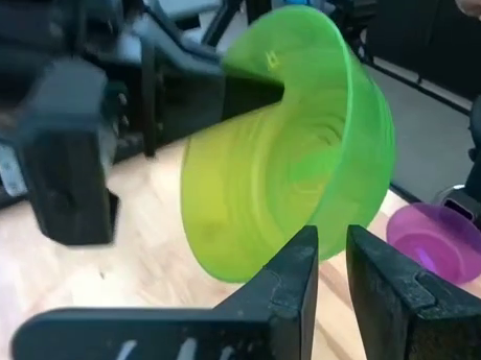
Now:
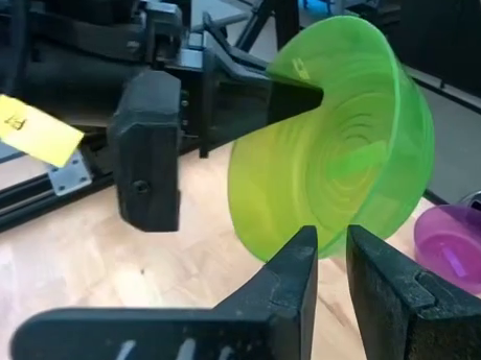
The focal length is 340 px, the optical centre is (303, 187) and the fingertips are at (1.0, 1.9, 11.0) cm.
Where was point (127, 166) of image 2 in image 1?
[37, 176]
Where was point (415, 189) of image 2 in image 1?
[376, 191]
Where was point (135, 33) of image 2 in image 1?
[58, 19]
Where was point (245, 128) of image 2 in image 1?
[195, 126]
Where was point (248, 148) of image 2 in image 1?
[202, 147]
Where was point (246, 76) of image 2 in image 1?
[195, 69]
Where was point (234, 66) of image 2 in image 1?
[182, 57]
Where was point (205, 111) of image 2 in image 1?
[147, 107]
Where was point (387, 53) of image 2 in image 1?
[342, 49]
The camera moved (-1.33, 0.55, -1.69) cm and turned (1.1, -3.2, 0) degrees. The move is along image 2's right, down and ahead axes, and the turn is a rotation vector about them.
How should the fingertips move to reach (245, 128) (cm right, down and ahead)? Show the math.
Same point in image 1: (195, 126)
Lens distortion: small
Corrected for the turn = (195, 126) rotated by (-1.1, 3.2, 0) degrees = (216, 134)
Shift in x = 216 - 245 = -29 px
Pixels from centre = 216 - 303 = -87 px
Depth = (focal length * move right - pixels from centre * move ahead) / shift = (340 * (-1.33) - (-87) * (-1.69)) / (-29) = (-452.2 - 147.03) / (-29) = -599.23 / (-29) = 20.7 cm
Right of the camera = (x - centre x) * depth / focal length = (245 - 303) * 20.7 / 340 = -3.5 cm
Down from the camera = (y - centre y) * depth / focal length = (128 - 187) * 20.7 / 340 = -3.6 cm
Offset = (right, down, depth) - fingertips = (-3.5, -3.6, 20.7) - (1.0, 1.9, 11.0) = (-4.5, -5.5, 9.7) cm
Is that point where the fingertips would close? no
